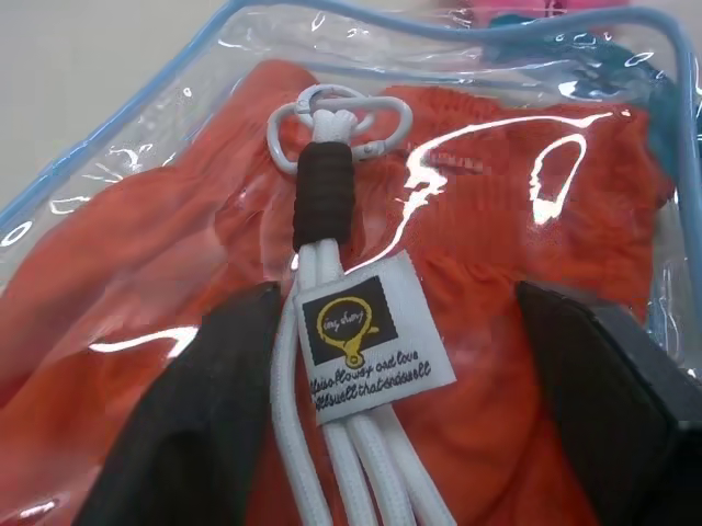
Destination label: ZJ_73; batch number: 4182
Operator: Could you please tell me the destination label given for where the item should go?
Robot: The destination label is ZJ_73.
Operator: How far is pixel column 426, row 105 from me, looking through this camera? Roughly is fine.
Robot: Pixel column 426, row 105 sits about 0.13 m away.
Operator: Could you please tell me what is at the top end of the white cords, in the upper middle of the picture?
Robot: A light-colored metal clip
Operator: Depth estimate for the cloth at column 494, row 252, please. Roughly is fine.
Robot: Somewhere near 0.11 m.
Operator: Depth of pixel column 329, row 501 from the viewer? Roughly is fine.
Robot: It's about 0.08 m away.
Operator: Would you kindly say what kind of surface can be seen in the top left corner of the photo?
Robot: It is a plain, pale grey surface.
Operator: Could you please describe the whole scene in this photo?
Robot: A clear plastic bag with blue edging holds folded orange-red fabric. White cords with a dark wrapped section, a metal clip and a sewn-on label lie over it, and two dark gripper fingers reach in from the lower left and right. Some teal and pink items are partly visible at the top right.
